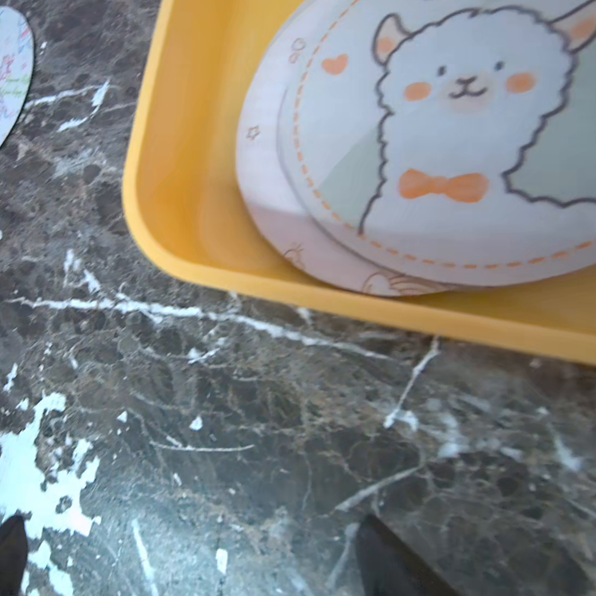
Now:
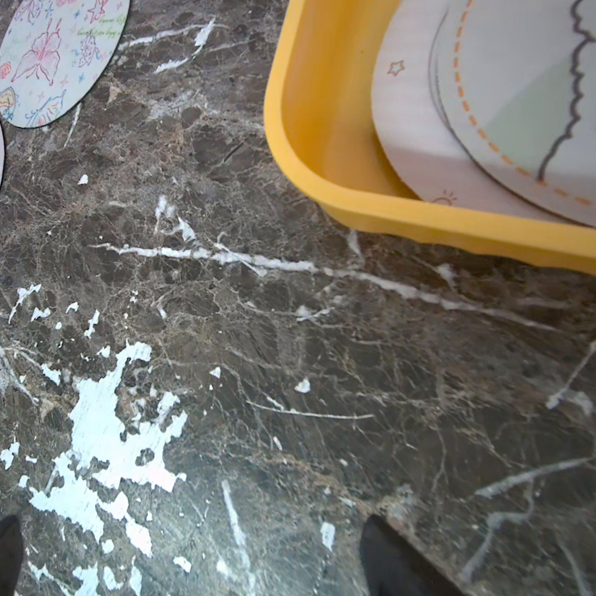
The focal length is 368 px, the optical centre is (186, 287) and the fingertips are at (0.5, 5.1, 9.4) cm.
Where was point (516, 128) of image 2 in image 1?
[341, 188]
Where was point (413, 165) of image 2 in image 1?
[268, 220]
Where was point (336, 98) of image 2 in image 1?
[204, 161]
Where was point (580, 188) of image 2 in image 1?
[389, 241]
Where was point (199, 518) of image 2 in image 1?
[114, 558]
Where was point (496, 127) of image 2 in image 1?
[327, 187]
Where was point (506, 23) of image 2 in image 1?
[331, 96]
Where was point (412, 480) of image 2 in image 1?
[286, 502]
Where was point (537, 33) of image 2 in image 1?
[353, 106]
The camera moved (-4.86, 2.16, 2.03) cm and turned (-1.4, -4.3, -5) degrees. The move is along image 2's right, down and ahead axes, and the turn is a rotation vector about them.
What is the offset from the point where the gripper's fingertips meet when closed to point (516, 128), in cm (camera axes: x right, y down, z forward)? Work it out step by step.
Same point in image 1: (341, 188)
Lens distortion: small
Corrected for the turn = (341, 188) rotated by (1.4, 4.3, 5) degrees = (385, 190)
Disparity in x = 385 − 516 = -131 px
Pixels from centre = 385 − 186 = 199 px
Depth = (focal length × move right − pixels from centre × move ahead) ÷ disparity = (368 × (-4.86) − 199 × 2.03) ÷ (-131) = (-1788.48 − 403.97) ÷ (-131) = -2192.45 ÷ (-131) = 16.7 cm
Right of the camera ≈ 15.0 cm
Down from the camera ≈ -6.7 cm
From the fingertips = (right, down, depth) − fingertips = (15.0, -6.7, 16.7) − (0.5, 5.1, 9.4) = (14.5, -11.8, 7.3) cm
Is that point where the fingertips would close? no
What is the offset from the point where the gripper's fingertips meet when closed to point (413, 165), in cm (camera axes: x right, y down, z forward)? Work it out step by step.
Same point in image 1: (268, 220)
Lens distortion: small
Corrected for the turn = (268, 220) rotated by (1.4, 4.3, 5) degrees = (304, 218)
Disparity in x = 304 − 413 = -109 px
Pixels from centre = 304 − 186 = 118 px
Depth = (focal length × move right − pixels from centre × move ahead) ÷ disparity = (368 × (-4.86) − 118 × 2.03) ÷ (-109) = (-1788.48 − 239.54) ÷ (-109) = -2028.02 ÷ (-109) = 18.6 cm
Right of the camera ≈ 11.4 cm
Down from the camera ≈ -5.7 cm
From the fingertips = (right, down, depth) − fingertips = (11.4, -5.7, 18.6) − (0.5, 5.1, 9.4) = (10.9, -10.8, 9.2) cm
Is that point where the fingertips would close? no
